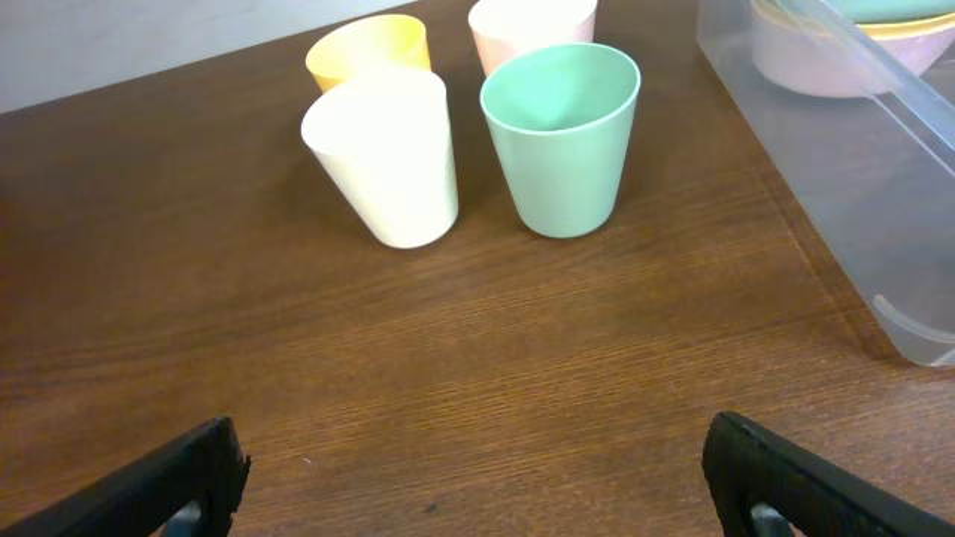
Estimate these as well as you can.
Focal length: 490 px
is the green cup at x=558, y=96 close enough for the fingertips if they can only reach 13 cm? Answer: No.
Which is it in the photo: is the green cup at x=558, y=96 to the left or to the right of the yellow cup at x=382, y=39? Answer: Right.
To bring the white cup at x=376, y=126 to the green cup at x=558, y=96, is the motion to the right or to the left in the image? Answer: Right.
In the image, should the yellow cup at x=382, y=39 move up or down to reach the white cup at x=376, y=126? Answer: Down.
